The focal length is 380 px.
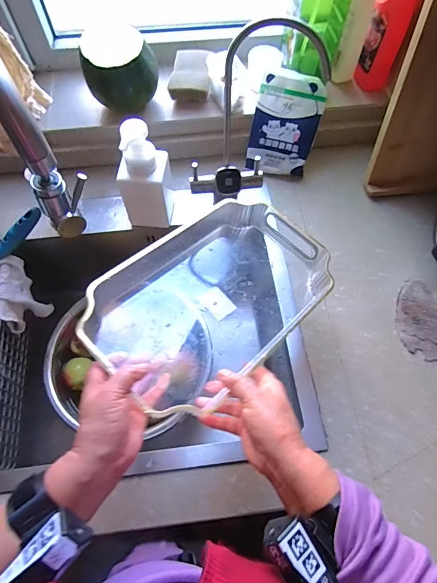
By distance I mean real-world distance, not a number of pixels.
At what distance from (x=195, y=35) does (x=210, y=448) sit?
684 millimetres

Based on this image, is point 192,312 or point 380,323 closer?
point 192,312

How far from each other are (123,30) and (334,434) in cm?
67.2

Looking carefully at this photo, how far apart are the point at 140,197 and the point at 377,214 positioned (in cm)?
40.8

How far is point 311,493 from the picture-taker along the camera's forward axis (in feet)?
1.018

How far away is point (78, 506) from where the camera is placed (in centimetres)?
32.1

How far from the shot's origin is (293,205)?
2.201 feet

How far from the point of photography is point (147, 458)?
0.490 m

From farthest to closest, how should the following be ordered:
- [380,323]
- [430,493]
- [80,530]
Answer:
[380,323] > [430,493] > [80,530]

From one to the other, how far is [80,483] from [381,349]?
1.425ft

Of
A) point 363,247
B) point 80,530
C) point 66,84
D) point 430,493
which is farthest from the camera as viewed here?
point 66,84

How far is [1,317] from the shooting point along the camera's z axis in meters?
0.559

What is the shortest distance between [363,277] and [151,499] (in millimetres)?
443

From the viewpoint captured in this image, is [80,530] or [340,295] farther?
[340,295]

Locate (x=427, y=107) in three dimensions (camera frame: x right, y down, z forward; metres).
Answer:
(0.315, -0.278, 0.570)

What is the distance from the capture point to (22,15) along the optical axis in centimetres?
61.0

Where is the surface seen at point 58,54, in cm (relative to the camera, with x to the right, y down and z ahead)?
(-28.9, -42.8, 68.3)

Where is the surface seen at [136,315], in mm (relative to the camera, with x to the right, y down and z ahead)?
(-99, 29, 453)

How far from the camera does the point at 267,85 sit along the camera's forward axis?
0.633 m

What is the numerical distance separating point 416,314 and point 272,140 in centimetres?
37.0

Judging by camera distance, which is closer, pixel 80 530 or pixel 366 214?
pixel 80 530

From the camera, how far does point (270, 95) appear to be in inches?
25.11

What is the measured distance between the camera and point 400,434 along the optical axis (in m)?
0.498
